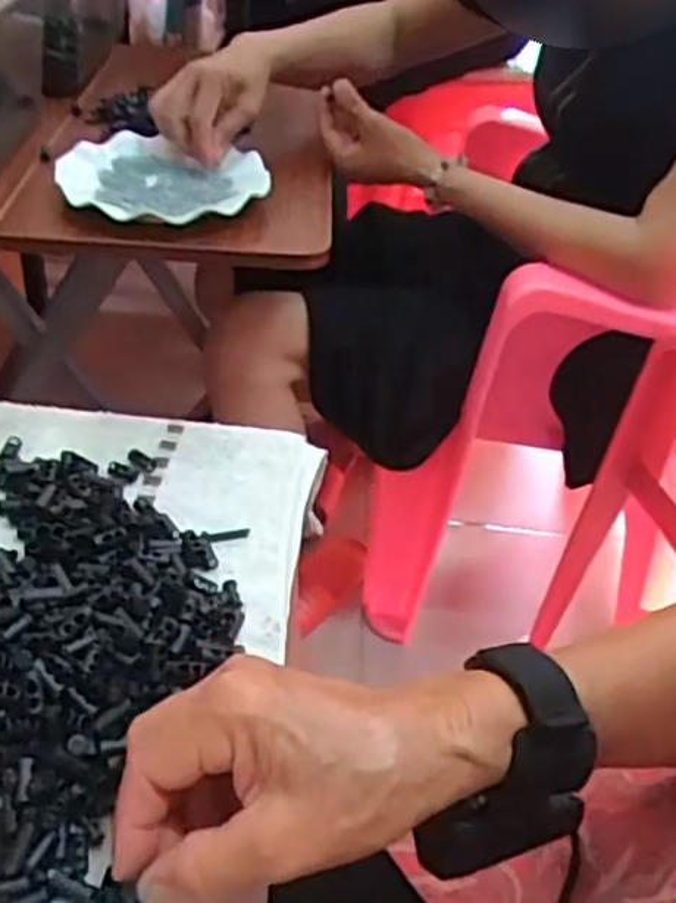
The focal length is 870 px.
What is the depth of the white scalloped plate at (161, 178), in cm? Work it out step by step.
Opposite edges: (53, 171), (271, 186)
Physical size ≈ 19.9 cm
Size in pixels = √((271 - 53)² + (186 - 171)²) = 219 px
Distance from the camera = focal length × physical size / size in pixels = 870 × 19.9 / 219 = 79.1 cm
